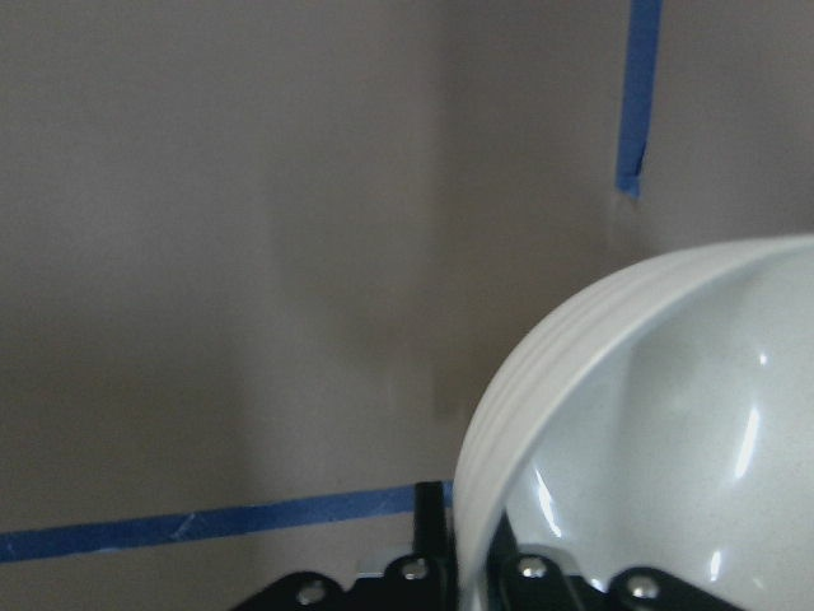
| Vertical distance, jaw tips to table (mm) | 33 |
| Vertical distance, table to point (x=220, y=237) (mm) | 0 |
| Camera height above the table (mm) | 167 |
